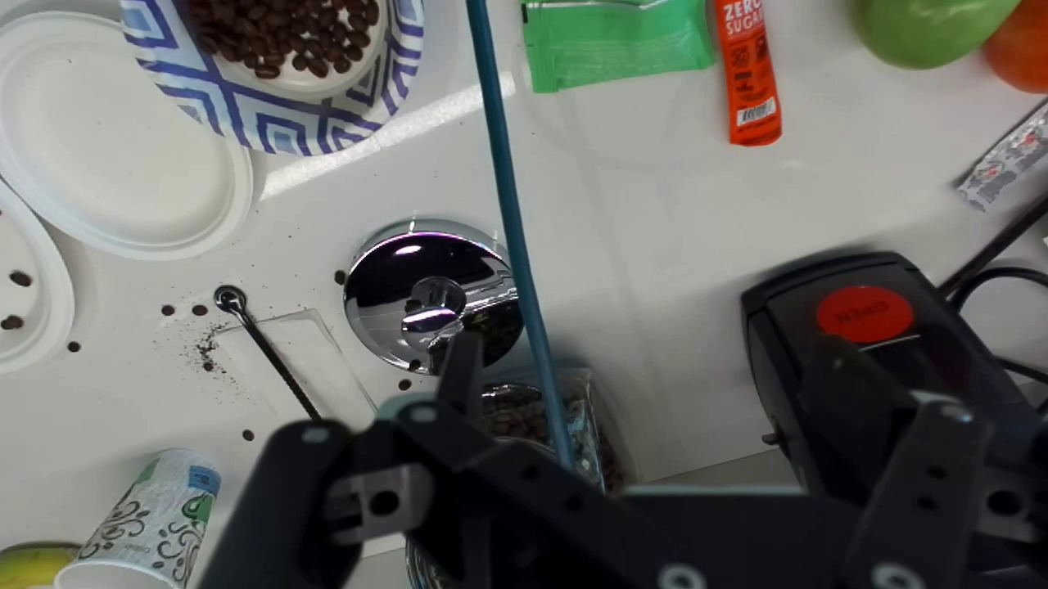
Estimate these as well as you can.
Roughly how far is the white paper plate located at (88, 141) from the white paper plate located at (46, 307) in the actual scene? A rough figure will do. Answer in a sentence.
The white paper plate located at (46, 307) lies at a distance from the white paper plate located at (88, 141) of about 13cm.
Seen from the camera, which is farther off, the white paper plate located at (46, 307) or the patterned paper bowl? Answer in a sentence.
Comparing the white paper plate located at (46, 307) with the patterned paper bowl, the object at greater depth is the white paper plate.
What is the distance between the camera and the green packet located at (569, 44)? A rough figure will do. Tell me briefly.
The green packet located at (569, 44) sits 33cm from the camera.
